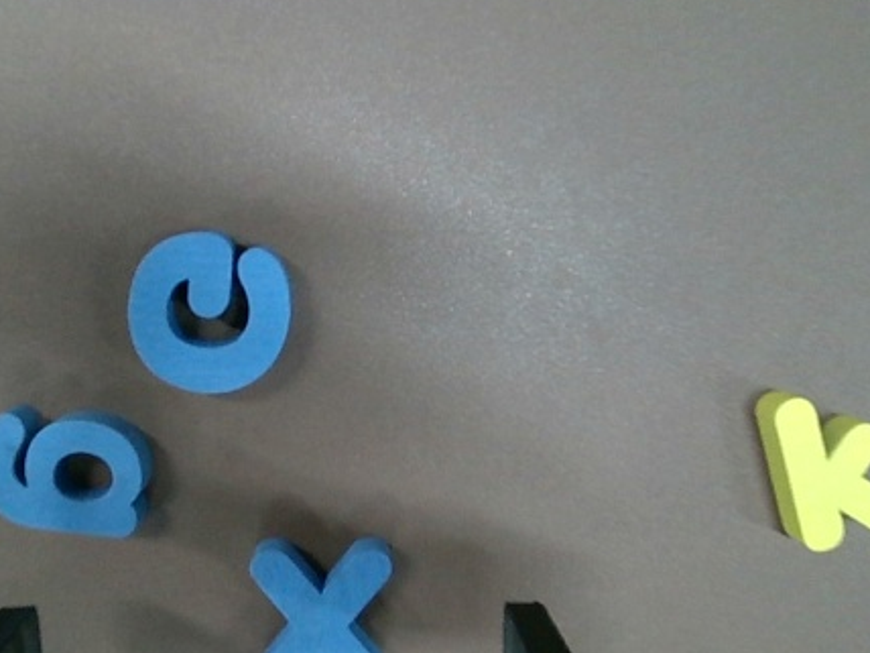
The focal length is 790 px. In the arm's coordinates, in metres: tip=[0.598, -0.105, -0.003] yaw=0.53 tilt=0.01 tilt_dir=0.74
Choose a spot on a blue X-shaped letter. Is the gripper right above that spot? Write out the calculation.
Blue X-shaped letter: at (318, 607)
Where the gripper would land: (273, 617)
Offset right in the image ≈ 0.009 m
Offset up in the image ≈ 0.003 m
Image right, in the arm's axes = (cos(yaw), sin(yaw)) = (cos(0.53), sin(0.53)) = (0.863, 0.506)
Image up, in the arm's axes = (-sin(yaw), cos(yaw)) = (-0.506, 0.863)
Move = offset right × image right + offset up × image up = 0.009 × (0.863, 0.506) + 0.003 × (-0.506, 0.863) = (0.006, 0.007) m
New position = tip + move = (0.598, -0.105) + (0.006, 0.007) = (0.604, -0.098) m
Length of the move = √(0.006² + 0.007²) = 0.009 m
Lined up (within 0.02 m)? 0.009 < 0.02, so yes
